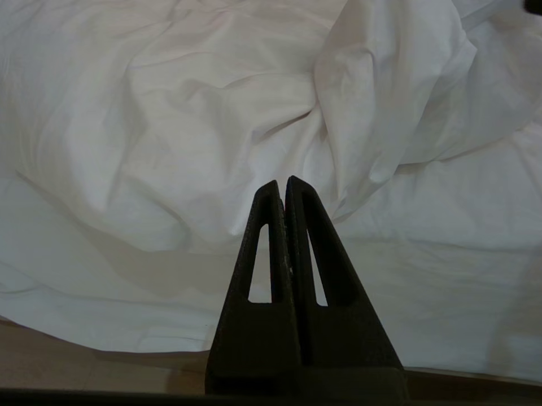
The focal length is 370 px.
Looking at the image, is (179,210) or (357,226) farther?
(357,226)

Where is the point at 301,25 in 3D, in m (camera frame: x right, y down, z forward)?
(0.041, -0.244, 0.511)

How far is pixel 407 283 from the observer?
430mm

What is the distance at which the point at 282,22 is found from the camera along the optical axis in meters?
0.525

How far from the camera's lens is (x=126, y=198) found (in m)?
0.276

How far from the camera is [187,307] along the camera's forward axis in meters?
0.515

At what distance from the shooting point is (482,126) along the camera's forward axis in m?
0.393

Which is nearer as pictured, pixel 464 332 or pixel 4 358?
pixel 464 332

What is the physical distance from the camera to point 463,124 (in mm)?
386

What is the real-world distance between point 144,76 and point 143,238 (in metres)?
0.143

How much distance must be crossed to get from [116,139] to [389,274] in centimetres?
32.2

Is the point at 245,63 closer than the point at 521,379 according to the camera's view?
Yes

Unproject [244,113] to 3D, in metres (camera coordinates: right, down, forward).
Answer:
(-0.021, -0.071, 0.295)

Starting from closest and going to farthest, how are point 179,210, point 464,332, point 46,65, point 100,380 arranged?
point 179,210
point 46,65
point 464,332
point 100,380

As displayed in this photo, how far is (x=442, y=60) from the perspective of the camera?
1.028ft

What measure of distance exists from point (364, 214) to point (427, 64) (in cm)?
15.6

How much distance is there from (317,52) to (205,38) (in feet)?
0.447

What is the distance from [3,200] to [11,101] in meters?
0.173

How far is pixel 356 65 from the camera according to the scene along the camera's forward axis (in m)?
0.315

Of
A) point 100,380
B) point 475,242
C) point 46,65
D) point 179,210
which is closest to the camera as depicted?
point 179,210

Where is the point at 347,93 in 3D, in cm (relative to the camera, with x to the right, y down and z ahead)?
(6.2, -8.9, 30.8)

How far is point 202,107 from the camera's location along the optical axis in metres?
0.305

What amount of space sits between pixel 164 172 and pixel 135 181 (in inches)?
0.92
